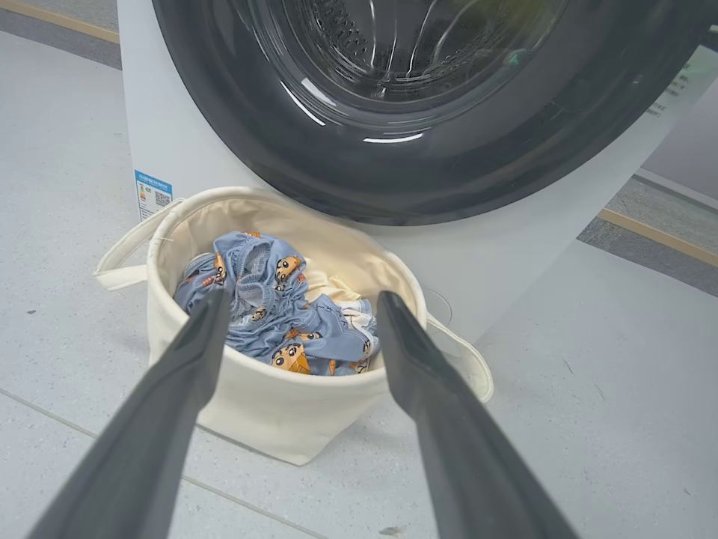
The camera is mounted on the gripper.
the spot at pixel (0, 209) vs the spot at pixel (291, 110) farther	the spot at pixel (0, 209)
farther item, the spot at pixel (698, 338) vs the spot at pixel (361, 488)	the spot at pixel (698, 338)
the spot at pixel (481, 227) depth from viewpoint	46 centimetres
the spot at pixel (594, 374) z distance from camera	74 centimetres
the spot at pixel (23, 379) camera distance	39 centimetres
the spot at pixel (291, 110) / the spot at pixel (698, 338) distance	111 centimetres
distance between the spot at pixel (594, 374) and the spot at pixel (0, 209)	110 centimetres
